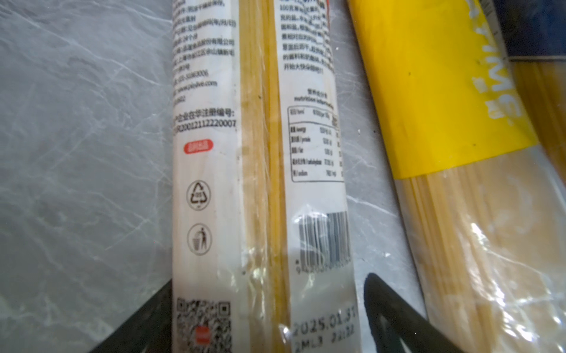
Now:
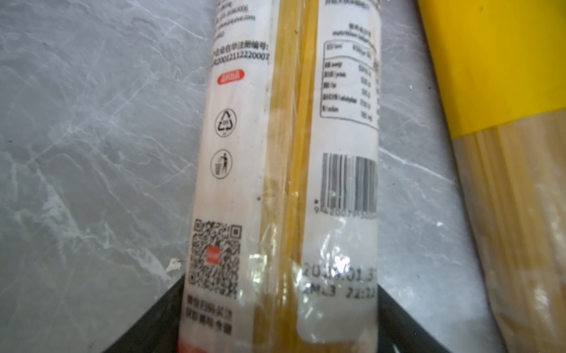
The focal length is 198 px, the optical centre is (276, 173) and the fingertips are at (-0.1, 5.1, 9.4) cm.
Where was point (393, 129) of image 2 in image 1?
[346, 171]
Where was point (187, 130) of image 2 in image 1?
[142, 183]
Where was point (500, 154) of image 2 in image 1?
[429, 198]
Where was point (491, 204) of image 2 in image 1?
[424, 238]
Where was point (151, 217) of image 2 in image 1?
[104, 282]
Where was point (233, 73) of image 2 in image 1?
[200, 143]
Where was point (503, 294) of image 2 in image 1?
[437, 312]
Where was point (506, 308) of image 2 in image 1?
[439, 324]
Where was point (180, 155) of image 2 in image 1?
[134, 211]
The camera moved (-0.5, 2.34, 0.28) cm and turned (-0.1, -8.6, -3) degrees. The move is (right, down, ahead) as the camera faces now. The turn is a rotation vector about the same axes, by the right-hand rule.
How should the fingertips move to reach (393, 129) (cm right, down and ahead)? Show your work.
Same point in image 1: (346, 171)
Lens distortion: small
Without the rotation = (346, 171) rotated by (0.1, 8.6, 3) degrees = (382, 175)
Shift in y = 175 - 129 = 46 px
Pixels from centre = 175 - 173 = 2 px
Depth = (focal length * move down - pixels from centre * move ahead) / shift = (198 * 2.34 - 2 * 0.28) / 46 = (463.32 - 0.56) / 46 = 462.76 / 46 = 10.1 cm
Right of the camera ~ 6.1 cm
Down from the camera ~ -2.1 cm
Offset = (right, down, depth) - fingertips = (6.1, -2.1, 10.1) - (-0.1, 5.1, 9.4) = (6.2, -7.2, 0.7) cm
Between the fingers? no
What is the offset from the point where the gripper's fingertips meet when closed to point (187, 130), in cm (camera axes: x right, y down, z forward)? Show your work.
Same point in image 1: (142, 183)
Lens distortion: small
Without the rotation = (142, 183) rotated by (0.1, 8.6, 3) degrees = (181, 176)
Shift in y = 176 - 130 = 46 px
Pixels from centre = 176 - 173 = 3 px
Depth = (focal length * move down - pixels from centre * move ahead) / shift = (198 * 2.34 - 3 * 0.28) / 46 = (463.32 - 0.84) / 46 = 462.48 / 46 = 10.1 cm
Right of the camera ~ -4.4 cm
Down from the camera ~ -2.0 cm
Offset = (right, down, depth) - fingertips = (-4.4, -2.0, 10.1) - (-0.1, 5.1, 9.4) = (-4.3, -7.1, 0.7) cm
Between the fingers? no
